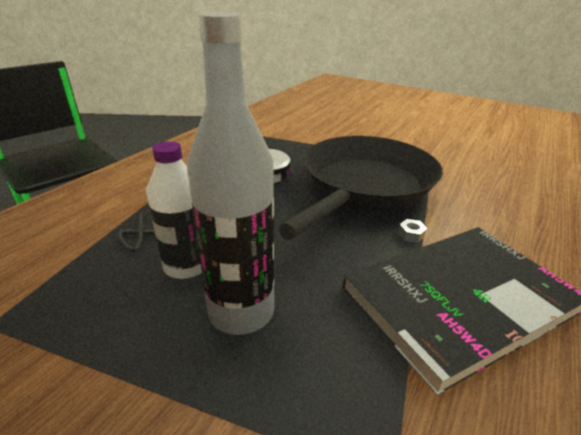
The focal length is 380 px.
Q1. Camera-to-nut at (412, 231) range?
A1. around 0.546 meters

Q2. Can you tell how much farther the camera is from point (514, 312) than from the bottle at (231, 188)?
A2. around 0.105 meters

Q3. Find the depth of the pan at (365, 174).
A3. around 0.718 meters

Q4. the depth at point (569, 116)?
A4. around 1.042 meters

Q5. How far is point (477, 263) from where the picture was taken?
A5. around 0.482 meters

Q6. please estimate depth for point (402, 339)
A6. around 0.389 meters

